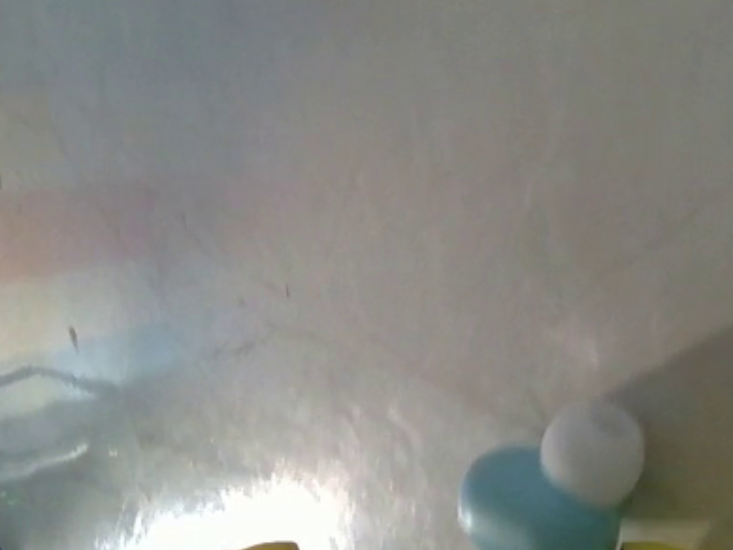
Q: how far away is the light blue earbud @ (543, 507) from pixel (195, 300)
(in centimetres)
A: 10.2 cm.
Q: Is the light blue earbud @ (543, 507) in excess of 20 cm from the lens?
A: No.
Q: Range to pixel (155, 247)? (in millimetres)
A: 175 mm.
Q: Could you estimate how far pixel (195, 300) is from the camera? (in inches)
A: 6.5 in.
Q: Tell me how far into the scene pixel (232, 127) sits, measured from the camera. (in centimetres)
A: 14.1 cm.
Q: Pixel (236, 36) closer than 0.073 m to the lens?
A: No.
